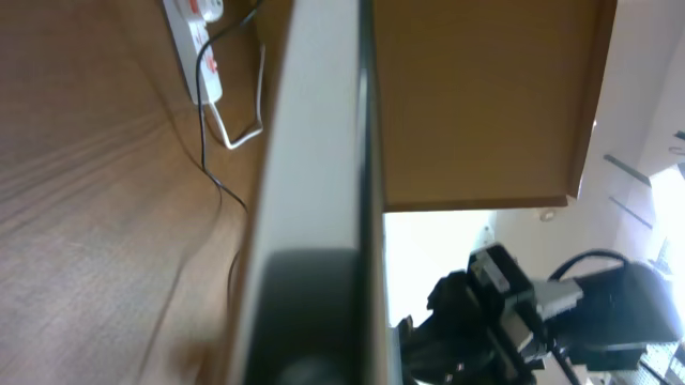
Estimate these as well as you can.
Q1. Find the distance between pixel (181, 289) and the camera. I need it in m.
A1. 0.411

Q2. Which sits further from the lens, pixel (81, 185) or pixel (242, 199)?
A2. pixel (242, 199)

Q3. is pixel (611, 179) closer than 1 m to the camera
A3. No

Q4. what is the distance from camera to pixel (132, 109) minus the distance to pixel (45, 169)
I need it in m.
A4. 0.101

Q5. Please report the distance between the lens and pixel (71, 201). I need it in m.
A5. 0.269

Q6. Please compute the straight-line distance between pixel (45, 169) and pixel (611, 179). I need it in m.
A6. 3.220

